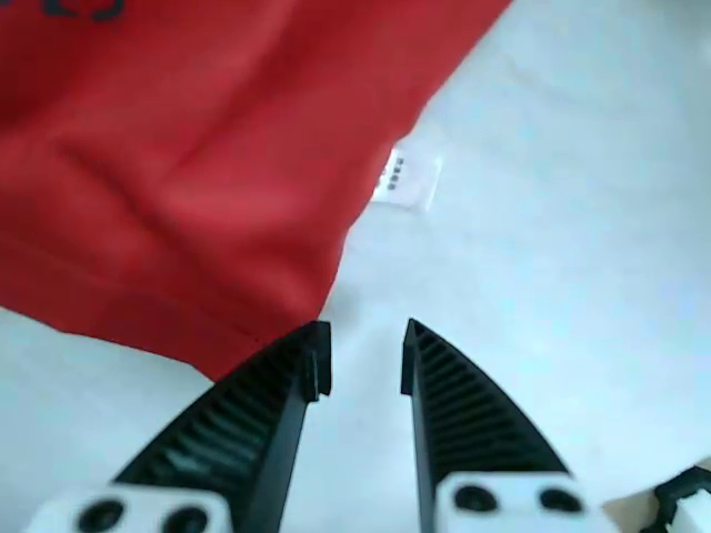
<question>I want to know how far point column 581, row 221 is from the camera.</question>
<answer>Maybe 13.1cm.</answer>
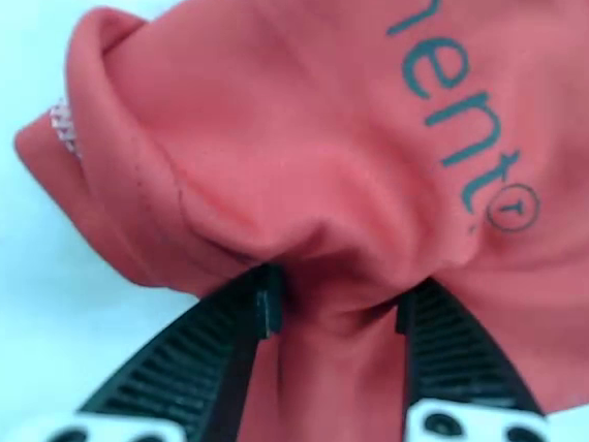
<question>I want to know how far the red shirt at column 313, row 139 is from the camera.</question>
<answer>Maybe 10.9cm.</answer>
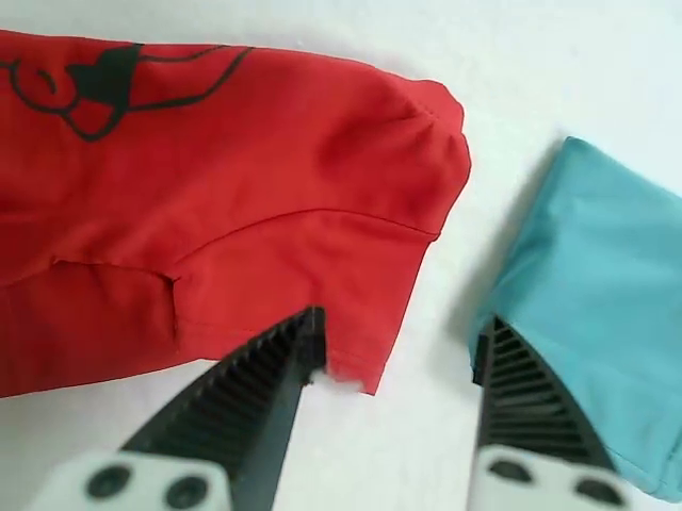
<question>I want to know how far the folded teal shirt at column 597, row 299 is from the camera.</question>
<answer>Maybe 23.9cm.</answer>
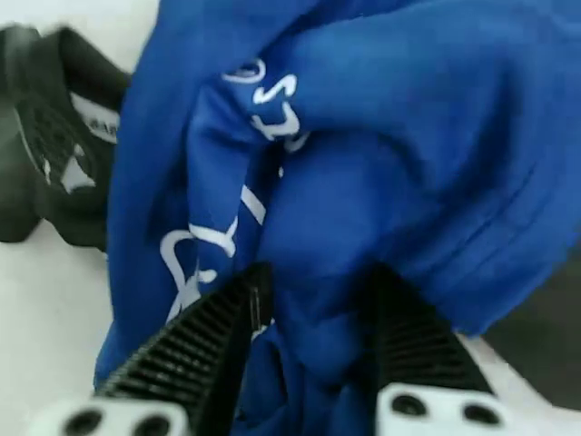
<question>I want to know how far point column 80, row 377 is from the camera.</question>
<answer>Maybe 21.4cm.</answer>
